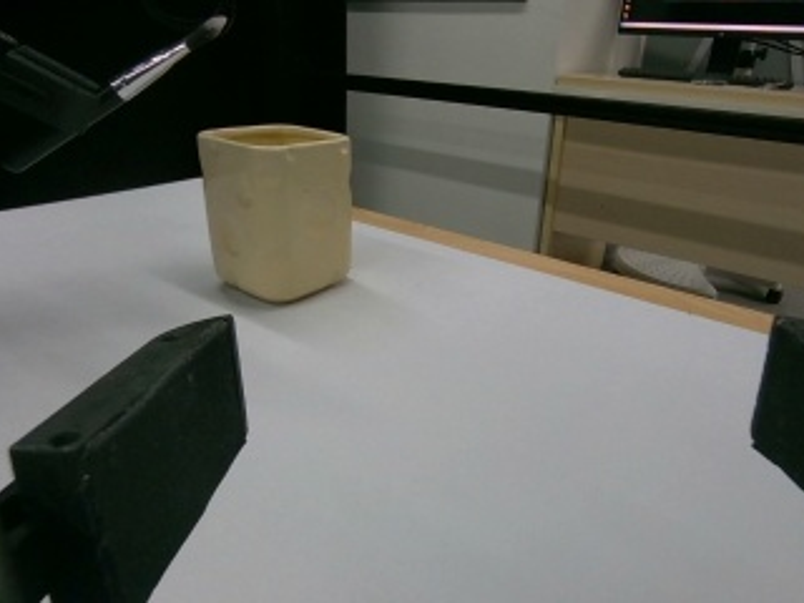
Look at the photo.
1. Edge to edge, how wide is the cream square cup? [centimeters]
approx. 9.7 centimetres
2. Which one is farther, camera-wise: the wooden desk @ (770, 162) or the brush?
the wooden desk
